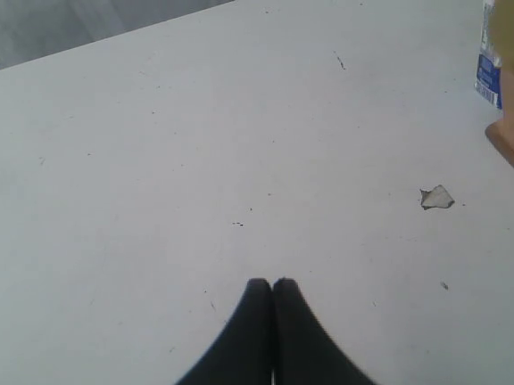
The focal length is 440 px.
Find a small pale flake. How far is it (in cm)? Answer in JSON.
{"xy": [436, 197], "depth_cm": 29.3}
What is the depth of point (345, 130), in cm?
36.7
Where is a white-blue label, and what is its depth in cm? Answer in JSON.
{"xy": [489, 75], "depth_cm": 33.6}
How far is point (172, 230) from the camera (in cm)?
32.6
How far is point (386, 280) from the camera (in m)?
0.256
